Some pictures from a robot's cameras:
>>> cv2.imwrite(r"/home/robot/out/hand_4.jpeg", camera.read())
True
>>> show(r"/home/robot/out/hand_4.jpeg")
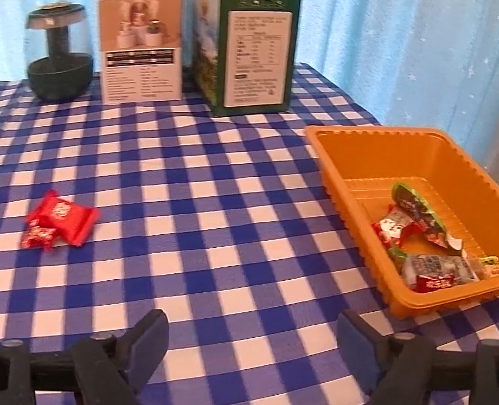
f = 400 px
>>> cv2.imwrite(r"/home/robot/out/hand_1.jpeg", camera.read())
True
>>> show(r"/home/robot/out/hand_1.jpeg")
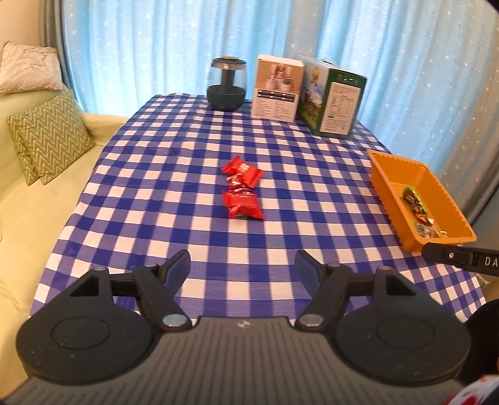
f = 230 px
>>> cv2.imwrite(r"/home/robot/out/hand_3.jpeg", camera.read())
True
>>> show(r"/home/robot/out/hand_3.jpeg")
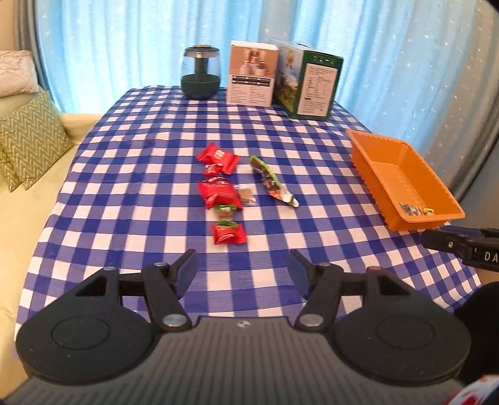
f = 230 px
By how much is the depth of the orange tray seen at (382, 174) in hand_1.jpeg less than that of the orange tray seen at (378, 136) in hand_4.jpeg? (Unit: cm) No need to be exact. 9 cm
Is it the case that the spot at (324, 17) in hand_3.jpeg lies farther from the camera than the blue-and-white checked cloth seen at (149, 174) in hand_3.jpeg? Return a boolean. true
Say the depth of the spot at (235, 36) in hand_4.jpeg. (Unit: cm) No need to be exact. 54 cm
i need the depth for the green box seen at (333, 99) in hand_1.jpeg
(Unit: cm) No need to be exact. 56 cm
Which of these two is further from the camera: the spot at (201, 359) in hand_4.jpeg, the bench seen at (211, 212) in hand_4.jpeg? the bench seen at (211, 212) in hand_4.jpeg
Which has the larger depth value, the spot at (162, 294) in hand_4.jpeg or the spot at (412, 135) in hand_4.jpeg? the spot at (412, 135) in hand_4.jpeg
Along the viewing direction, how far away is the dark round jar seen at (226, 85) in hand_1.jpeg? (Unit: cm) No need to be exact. 67 cm
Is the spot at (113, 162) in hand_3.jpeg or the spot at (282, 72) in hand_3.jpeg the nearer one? the spot at (113, 162) in hand_3.jpeg
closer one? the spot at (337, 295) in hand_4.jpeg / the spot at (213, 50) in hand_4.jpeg the spot at (337, 295) in hand_4.jpeg
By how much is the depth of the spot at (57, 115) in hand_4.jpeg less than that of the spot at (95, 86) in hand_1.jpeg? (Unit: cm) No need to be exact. 44 cm
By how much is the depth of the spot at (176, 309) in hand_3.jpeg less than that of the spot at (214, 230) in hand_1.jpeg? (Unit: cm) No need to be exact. 28 cm
